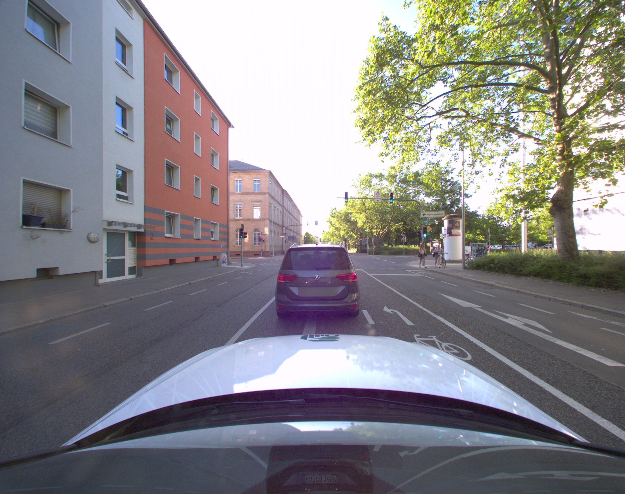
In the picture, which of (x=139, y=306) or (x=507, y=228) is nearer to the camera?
(x=139, y=306)

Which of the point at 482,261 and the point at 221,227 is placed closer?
the point at 482,261

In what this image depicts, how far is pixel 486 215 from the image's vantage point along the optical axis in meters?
43.0

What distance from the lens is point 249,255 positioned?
122 ft

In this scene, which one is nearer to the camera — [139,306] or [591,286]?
[139,306]

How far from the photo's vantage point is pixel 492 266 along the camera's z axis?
12.6 metres

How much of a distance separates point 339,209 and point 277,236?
94.6 feet

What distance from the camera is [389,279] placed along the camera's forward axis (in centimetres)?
1116

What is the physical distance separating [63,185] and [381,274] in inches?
533

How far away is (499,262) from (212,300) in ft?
44.6

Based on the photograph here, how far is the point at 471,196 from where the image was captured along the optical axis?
3947 cm

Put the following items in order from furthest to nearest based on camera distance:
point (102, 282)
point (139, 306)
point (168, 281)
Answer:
point (168, 281), point (102, 282), point (139, 306)

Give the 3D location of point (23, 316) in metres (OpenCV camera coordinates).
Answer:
(-6.73, 1.60, 5.35)

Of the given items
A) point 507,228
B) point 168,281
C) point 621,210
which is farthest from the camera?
point 507,228

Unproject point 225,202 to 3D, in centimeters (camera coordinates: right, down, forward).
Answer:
(-780, -360, 2000)

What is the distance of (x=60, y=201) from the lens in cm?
768

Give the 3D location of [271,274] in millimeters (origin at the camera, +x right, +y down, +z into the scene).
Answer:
(-2689, 1674, 13878)

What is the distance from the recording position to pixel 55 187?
23.9 feet

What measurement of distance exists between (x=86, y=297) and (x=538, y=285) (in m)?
15.5

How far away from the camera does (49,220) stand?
7262mm

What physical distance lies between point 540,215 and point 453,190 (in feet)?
95.8

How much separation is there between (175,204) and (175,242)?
2.14 metres

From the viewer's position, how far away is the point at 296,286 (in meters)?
4.55
